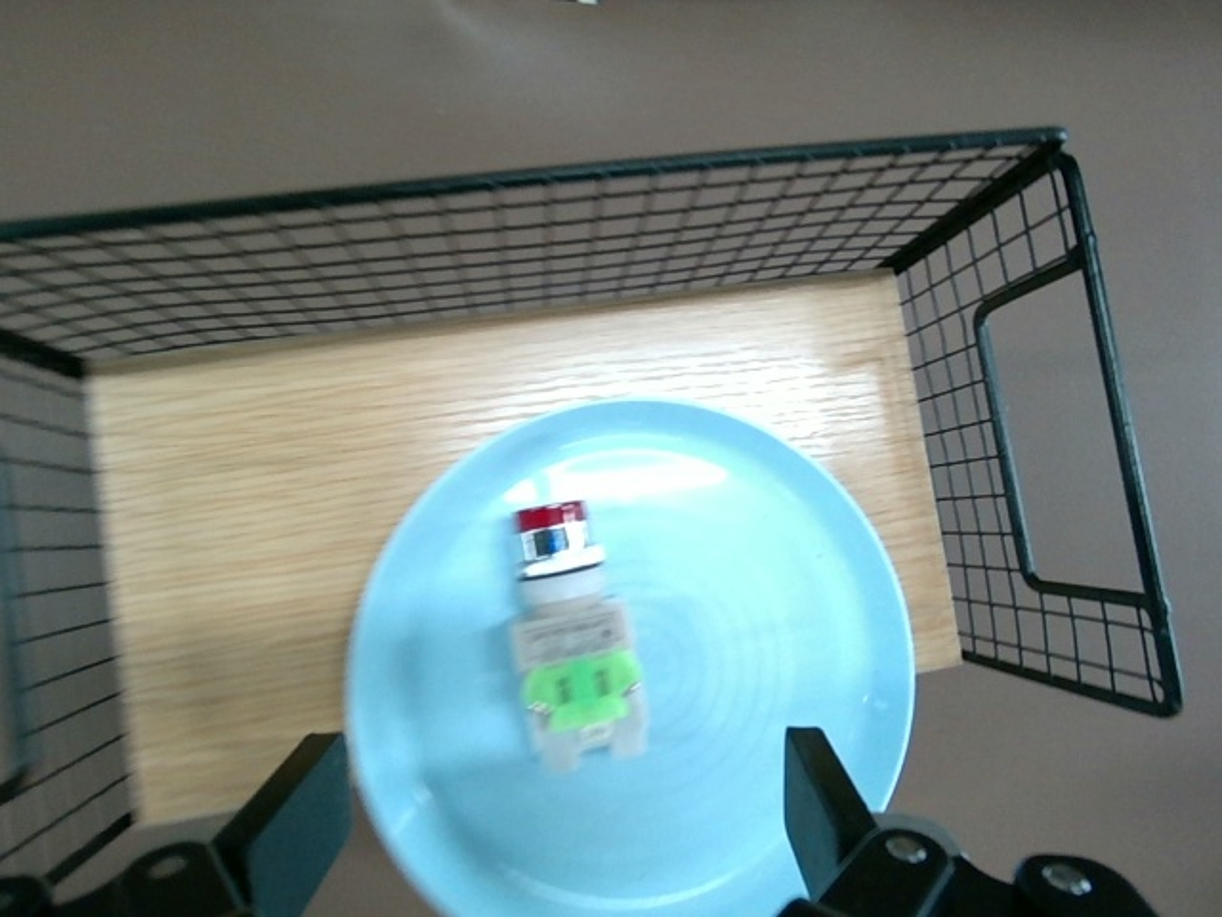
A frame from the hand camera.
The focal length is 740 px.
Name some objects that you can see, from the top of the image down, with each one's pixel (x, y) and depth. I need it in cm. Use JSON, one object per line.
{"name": "light wooden board", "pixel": [251, 495], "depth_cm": 25.1}
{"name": "blue plate", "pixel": [762, 598], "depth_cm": 26.9}

